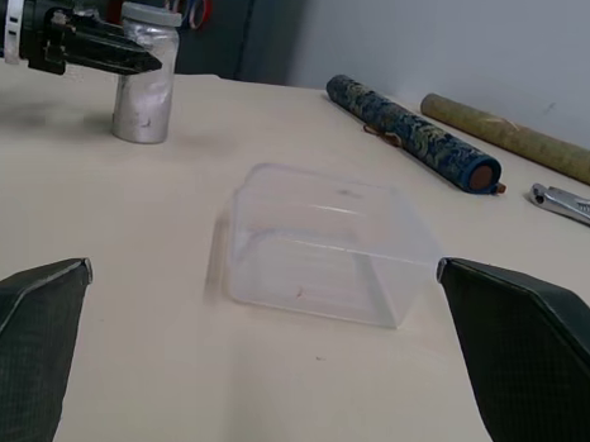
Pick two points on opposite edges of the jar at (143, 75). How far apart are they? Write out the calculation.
Real span ≈ 11.6 cm
Edge pixels: (136, 142), (152, 6)
Span in pixels = √((152 − 136)² + (142 − 6)²) = 137 px
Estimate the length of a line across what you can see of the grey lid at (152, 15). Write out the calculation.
Real span ≈ 4.8 cm
Edge pixels: (122, 9), (181, 21)
Span in pixels = √((181 − 122)² + (21 − 9)²) = 60 px
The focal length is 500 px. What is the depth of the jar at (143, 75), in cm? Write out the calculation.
Distance = focal length × real span / span in pixels = 500 × 11.6 / 137 = 42.3 cm
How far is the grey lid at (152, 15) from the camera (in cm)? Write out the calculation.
Distance = focal length × real span / span in pixels = 500 × 4.8 / 60 = 40.0 cm
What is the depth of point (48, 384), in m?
0.078
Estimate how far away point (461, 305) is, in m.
0.093
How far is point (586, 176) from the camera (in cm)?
61.6
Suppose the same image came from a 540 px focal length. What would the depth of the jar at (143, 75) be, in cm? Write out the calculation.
Distance = focal length × real span / span in pixels = 540 × 11.6 / 137 = 45.7 cm
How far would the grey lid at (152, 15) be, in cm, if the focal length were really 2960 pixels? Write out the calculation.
Distance = focal length × real span / span in pixels = 2960 × 4.8 / 60 = 236.8 cm
